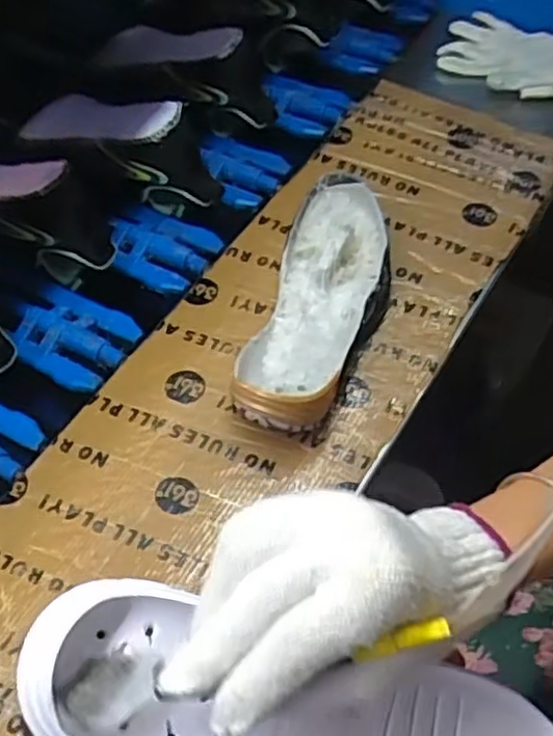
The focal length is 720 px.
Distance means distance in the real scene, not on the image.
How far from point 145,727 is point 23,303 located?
1.646 ft

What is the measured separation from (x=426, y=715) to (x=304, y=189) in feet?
1.739

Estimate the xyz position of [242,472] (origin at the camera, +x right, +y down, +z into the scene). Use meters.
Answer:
(-0.027, 0.084, 0.561)

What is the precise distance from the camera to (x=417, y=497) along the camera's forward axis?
2.856ft

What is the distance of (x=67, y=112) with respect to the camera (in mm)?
786

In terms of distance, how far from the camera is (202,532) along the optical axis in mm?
528

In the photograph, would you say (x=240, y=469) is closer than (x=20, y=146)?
Yes

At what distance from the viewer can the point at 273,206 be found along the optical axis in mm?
733

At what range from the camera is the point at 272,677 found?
9.90 inches

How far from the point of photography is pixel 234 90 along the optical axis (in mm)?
813

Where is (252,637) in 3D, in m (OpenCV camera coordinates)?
(-0.009, 0.102, 0.261)

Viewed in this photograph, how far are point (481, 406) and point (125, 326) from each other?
2.616 ft

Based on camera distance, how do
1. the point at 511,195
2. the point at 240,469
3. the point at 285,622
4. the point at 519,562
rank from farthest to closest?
the point at 511,195, the point at 240,469, the point at 519,562, the point at 285,622

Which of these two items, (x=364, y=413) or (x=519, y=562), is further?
(x=364, y=413)

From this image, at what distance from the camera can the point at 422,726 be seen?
0.356m

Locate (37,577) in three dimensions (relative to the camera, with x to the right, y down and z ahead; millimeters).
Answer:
(-174, 153, 506)

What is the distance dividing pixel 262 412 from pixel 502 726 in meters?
0.263

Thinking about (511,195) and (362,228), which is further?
(511,195)

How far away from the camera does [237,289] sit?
672 mm

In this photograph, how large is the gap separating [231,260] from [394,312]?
0.162m

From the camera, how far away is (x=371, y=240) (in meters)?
0.665

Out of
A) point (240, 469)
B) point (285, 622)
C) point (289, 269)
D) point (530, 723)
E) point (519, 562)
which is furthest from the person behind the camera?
point (289, 269)

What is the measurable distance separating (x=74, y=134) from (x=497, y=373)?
822mm
